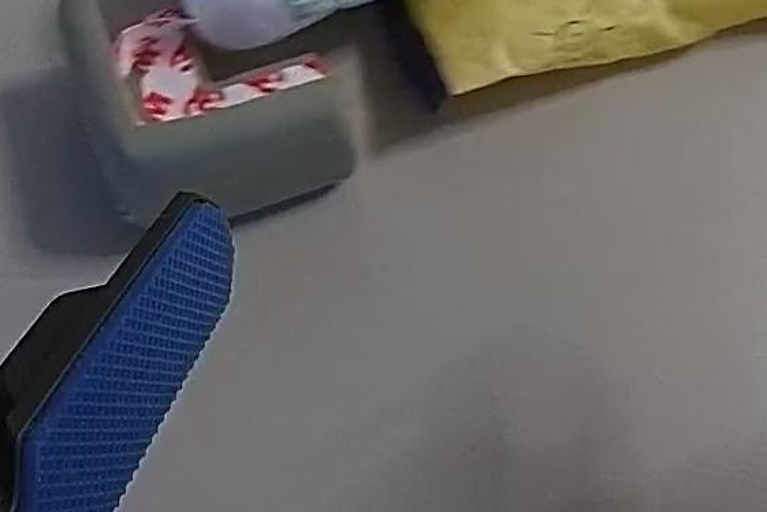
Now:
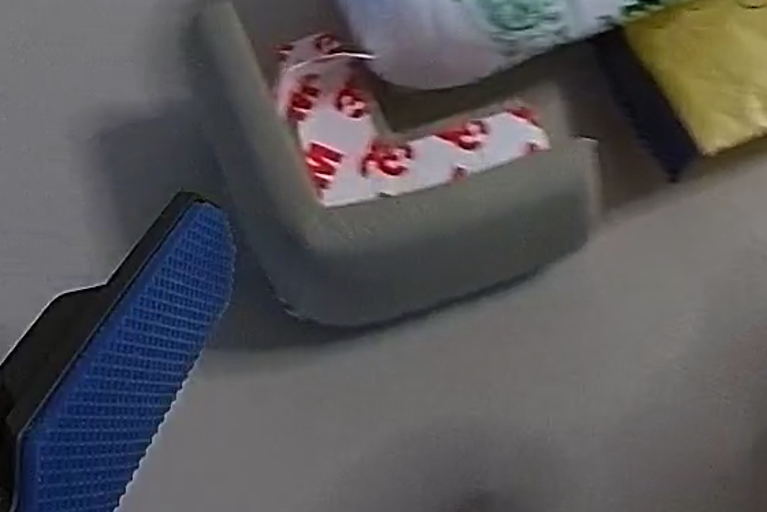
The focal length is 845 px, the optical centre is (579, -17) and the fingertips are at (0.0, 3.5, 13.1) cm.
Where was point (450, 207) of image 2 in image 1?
[229, 128]
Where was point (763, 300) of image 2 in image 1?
[536, 233]
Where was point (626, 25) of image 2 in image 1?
out of view
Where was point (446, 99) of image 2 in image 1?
[255, 55]
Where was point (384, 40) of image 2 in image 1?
[202, 9]
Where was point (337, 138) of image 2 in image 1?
[169, 88]
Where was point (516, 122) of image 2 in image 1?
[306, 71]
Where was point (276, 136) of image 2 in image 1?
[114, 83]
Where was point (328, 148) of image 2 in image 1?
[162, 95]
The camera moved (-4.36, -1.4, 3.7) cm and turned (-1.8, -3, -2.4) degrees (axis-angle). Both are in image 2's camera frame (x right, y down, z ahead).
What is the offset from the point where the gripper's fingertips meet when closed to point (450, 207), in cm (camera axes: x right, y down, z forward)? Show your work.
Match in image 1: (229, 128)
Lens distortion: too large to triangulate
Estimated depth ≈ 13.0 cm
Right of the camera ≈ -2.1 cm
Down from the camera ≈ 3.6 cm
From the fingertips = (right, down, depth) - fingertips = (-2.1, 3.6, 13.0) - (0.0, 3.5, 13.1) = (-2.1, 0.1, -0.1) cm
Between the fingers? maybe
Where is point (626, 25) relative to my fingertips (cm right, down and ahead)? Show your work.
Match in image 1: out of view, so can't triangulate
Estimated depth ≈ 18.3 cm
Right of the camera = (x - centre x) · depth / focal length = (626 - 579) · 18.3 / 845 = 1.0 cm
Down from the camera = (y - centre y) · depth / focal length = (25 - (-17)) · 18.3 / 845 = 0.9 cm
From the fingertips = (right, down, depth) - fingertips = (1.0, 0.9, 18.3) - (0.0, 3.5, 13.1) = (1.0, -2.6, 5.2) cm
Between the fingers? no
